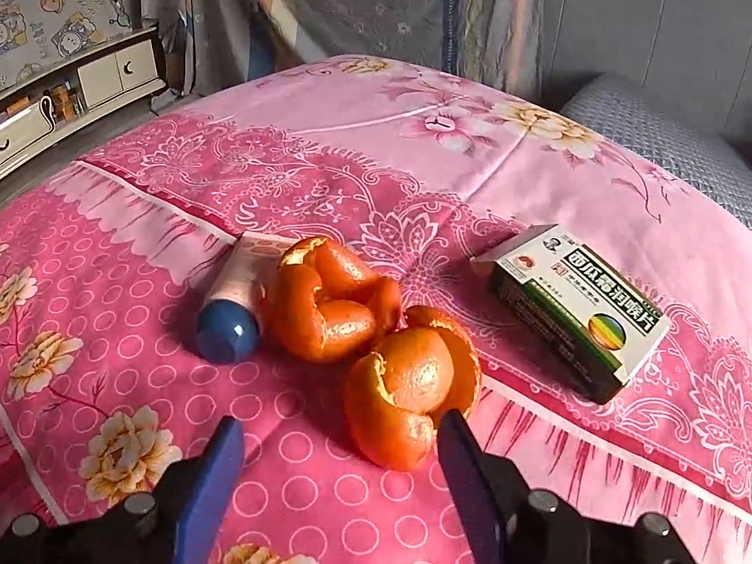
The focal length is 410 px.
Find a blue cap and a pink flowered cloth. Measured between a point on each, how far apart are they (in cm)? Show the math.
Blue cap: at (227, 331), depth ~ 18.1 cm
Pink flowered cloth: at (49, 383), depth ~ 18.0 cm
Difference across the image ~ 11.0 cm
Depth difference = 18.1 - 18.0 = 0.1 cm
Total distance = sqrt(difference across the image**2 + depth difference**2) = sqrt(11.0**2 + 0.1**2) = 11.0 cm
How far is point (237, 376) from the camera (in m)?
0.188
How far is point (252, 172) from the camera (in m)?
0.307
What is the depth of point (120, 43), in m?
1.642
